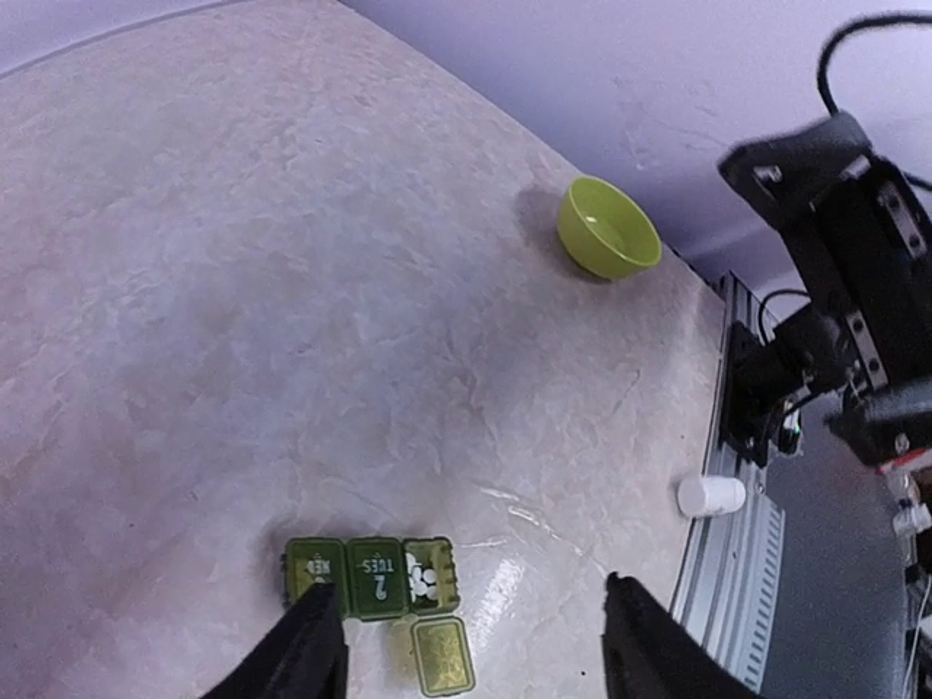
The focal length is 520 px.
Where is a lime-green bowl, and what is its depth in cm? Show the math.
Pixel: (619, 232)
Edge pixels: (567, 194), (643, 270)
Apparent span = sqrt((643 - 567)**2 + (270 - 194)**2) = 107 px
Physical span ~ 9.7 cm
Depth = focal length * physical span / apparent span = 520 * 9.7 / 107 = 47.1 cm
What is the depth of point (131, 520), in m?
0.204
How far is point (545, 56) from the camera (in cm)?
60.1
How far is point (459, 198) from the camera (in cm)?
45.2
